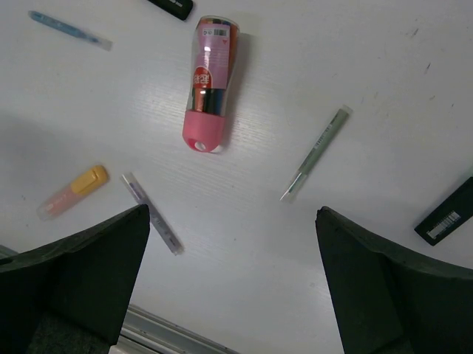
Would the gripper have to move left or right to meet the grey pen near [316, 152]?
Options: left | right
right

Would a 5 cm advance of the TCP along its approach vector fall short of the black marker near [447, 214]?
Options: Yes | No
Yes

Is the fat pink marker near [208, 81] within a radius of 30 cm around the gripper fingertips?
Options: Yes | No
Yes

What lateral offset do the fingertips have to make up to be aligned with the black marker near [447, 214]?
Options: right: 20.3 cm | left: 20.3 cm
right: 20.3 cm

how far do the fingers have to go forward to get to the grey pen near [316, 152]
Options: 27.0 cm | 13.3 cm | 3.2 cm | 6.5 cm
13.3 cm

